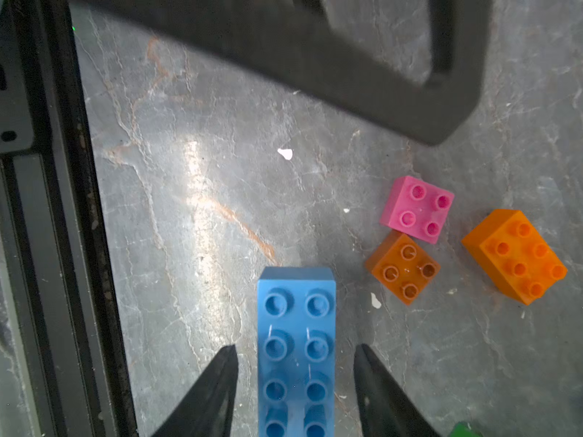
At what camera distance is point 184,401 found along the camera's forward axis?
0.221ft

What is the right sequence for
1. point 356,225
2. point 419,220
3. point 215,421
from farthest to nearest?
point 356,225 → point 419,220 → point 215,421

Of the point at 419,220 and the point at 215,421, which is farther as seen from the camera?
the point at 419,220

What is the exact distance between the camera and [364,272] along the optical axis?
17.3 centimetres

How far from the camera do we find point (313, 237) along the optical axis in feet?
0.567

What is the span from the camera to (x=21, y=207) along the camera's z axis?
0.177 metres

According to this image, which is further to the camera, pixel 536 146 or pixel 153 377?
pixel 153 377

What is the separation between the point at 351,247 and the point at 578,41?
19.3cm

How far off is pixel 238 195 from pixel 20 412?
8.80 inches

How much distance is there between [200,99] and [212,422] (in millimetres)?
168

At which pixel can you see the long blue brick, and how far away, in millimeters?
(295, 326), 91 millimeters

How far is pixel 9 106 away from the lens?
0.535 feet

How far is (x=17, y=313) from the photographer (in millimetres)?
181

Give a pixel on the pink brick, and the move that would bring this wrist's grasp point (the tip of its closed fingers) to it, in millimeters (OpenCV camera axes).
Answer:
[418,209], offset (76, -56, 55)

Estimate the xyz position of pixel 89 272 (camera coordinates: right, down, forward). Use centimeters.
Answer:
(-14.7, 3.7, 18.1)

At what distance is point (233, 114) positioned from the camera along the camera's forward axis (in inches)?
6.65

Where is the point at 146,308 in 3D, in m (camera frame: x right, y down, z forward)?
(-0.106, 0.062, 0.181)

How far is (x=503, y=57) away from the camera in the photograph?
0.160m

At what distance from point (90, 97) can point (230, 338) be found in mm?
187
